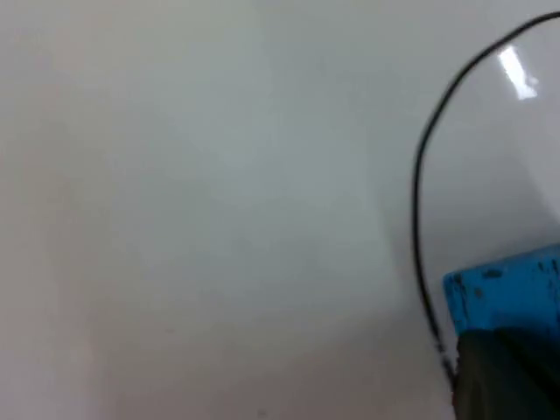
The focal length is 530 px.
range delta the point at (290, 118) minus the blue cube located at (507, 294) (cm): 2.2
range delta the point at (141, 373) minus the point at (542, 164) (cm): -5.0
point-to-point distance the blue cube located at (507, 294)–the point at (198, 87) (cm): 9.2
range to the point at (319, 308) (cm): 13.9
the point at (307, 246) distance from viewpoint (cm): 14.1
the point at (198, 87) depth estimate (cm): 14.1
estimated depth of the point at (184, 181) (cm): 13.4
